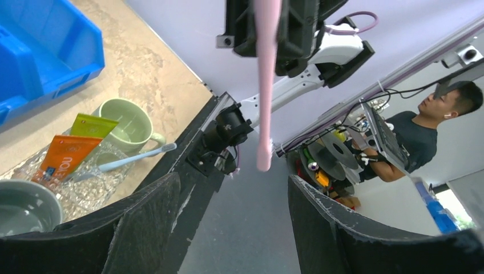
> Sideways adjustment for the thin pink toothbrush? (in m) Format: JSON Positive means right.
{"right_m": 0.020}
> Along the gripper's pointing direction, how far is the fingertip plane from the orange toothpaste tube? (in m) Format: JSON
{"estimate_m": 0.093}
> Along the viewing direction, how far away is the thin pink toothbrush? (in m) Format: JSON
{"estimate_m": 0.115}
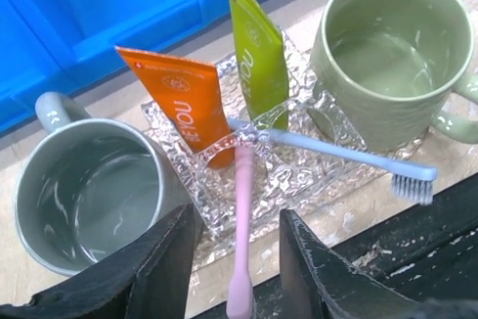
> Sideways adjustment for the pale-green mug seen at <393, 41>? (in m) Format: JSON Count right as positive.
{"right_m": 0.113}
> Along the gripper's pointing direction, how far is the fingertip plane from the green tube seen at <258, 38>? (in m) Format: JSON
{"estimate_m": 0.095}
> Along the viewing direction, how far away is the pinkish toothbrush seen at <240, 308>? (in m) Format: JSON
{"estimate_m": 0.165}
